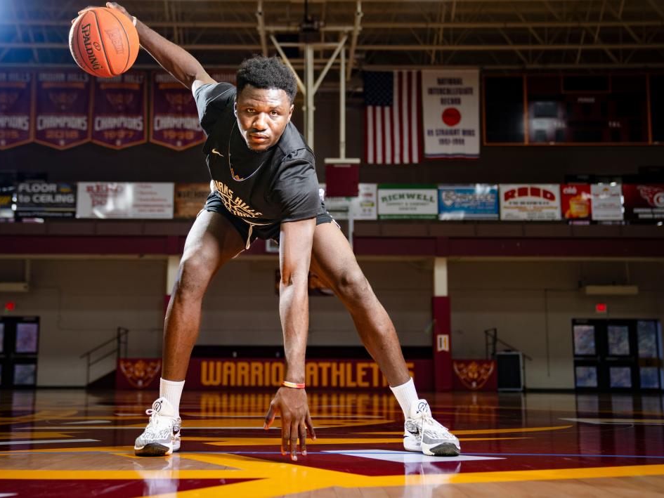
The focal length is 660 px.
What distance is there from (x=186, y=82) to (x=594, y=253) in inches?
563

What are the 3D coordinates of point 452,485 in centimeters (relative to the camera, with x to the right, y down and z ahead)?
(36, 72, 199)

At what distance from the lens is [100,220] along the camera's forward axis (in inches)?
645

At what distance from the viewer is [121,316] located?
18365 millimetres

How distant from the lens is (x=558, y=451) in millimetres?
2859

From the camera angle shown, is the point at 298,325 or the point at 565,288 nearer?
the point at 298,325

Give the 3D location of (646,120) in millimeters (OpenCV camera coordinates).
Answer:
(7846, -3205, 16341)

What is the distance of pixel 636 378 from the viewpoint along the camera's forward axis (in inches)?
714

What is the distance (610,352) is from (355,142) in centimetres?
940

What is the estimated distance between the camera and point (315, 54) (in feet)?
55.4

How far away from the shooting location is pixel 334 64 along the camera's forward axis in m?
17.5

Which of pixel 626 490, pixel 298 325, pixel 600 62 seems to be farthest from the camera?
pixel 600 62

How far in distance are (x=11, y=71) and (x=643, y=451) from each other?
18204 mm

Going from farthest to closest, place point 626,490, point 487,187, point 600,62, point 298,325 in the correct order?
point 600,62 → point 487,187 → point 298,325 → point 626,490

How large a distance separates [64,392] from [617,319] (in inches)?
578

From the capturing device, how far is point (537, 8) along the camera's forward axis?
16.5 m

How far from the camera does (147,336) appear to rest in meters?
18.2

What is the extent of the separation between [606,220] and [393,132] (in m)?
5.57

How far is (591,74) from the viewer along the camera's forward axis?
58.6ft

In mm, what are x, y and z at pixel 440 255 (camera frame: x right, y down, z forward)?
(2591, 152, 15692)

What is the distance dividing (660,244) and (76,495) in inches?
648

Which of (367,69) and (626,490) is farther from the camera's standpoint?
(367,69)
